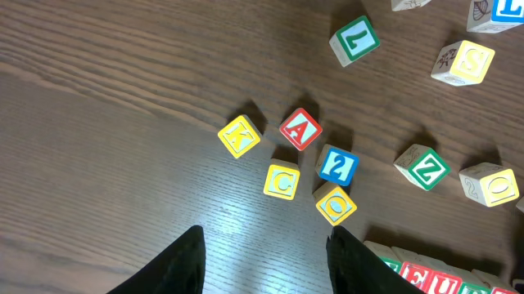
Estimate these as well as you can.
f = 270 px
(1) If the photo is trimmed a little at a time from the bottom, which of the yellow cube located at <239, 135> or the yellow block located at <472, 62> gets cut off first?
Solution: the yellow cube
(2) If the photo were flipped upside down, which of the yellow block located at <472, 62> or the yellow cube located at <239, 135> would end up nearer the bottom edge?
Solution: the yellow block
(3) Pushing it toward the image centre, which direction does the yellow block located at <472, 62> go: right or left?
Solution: left
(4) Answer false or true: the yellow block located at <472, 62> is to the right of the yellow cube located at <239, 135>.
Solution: true
